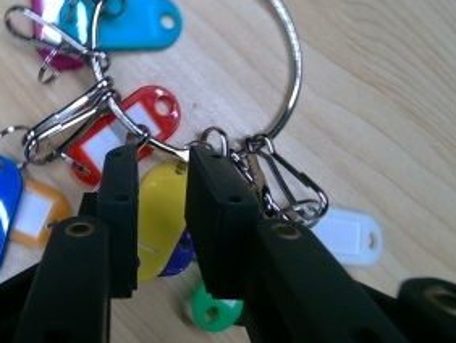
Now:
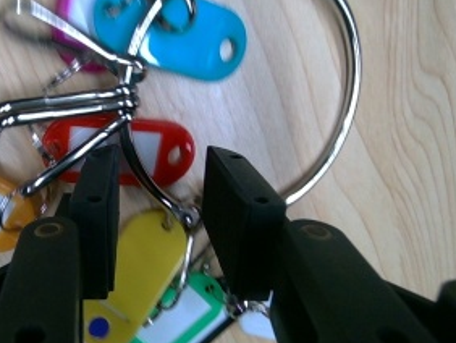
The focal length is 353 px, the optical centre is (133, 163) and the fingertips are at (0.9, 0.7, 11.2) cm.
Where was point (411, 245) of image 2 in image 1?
[435, 131]
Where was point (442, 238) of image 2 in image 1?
out of view
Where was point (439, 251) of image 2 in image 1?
out of view
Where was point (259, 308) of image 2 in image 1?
[303, 215]
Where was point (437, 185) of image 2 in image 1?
[419, 69]
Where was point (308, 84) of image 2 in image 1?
[246, 26]
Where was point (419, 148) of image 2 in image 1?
[378, 43]
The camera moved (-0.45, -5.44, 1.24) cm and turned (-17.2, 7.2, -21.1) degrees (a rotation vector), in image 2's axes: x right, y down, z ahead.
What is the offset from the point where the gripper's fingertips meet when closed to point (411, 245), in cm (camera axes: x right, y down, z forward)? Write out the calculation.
In image 1: (435, 131)
Lens distortion: small
Corrected for the turn = (435, 131) rotated by (17.2, -7.2, 21.1) degrees = (383, 129)
Disparity in y = 129 − 245 = -116 px
Pixels from centre = 129 − 163 = -34 px
Depth = (focal length × move down − pixels from centre × move ahead) ÷ disparity = (353 × (-5.44) − (-34) × 1.24) ÷ (-116) = (-1920.32 − (-42.16)) ÷ (-116) = -1878.16 ÷ (-116) = 16.2 cm
Right of the camera = (x − centre x) × depth ÷ focal length = (411 − 133) × 16.2 ÷ 353 = 12.8 cm
Down from the camera = (y − centre y) × depth ÷ focal length = (245 − 163) × 16.2 ÷ 353 = 3.8 cm
From the fingertips = (right, down, depth) − fingertips = (12.8, 3.8, 16.2) − (0.9, 0.7, 11.2) = (11.9, 3.1, 5.0) cm
Would the fingertips close on that exact spot? no
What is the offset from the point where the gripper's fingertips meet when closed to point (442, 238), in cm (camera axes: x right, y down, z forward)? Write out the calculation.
In image 1: out of view, so can't triangulate
Depth by eye ≈ 16.5 cm
Right of the camera ≈ 14.6 cm
Down from the camera ≈ 3.6 cm
From the fingertips = (right, down, depth) − fingertips = (14.6, 3.6, 16.5) − (0.9, 0.7, 11.2) = (13.7, 2.9, 5.3) cm
Would the fingertips close on that exact spot? no
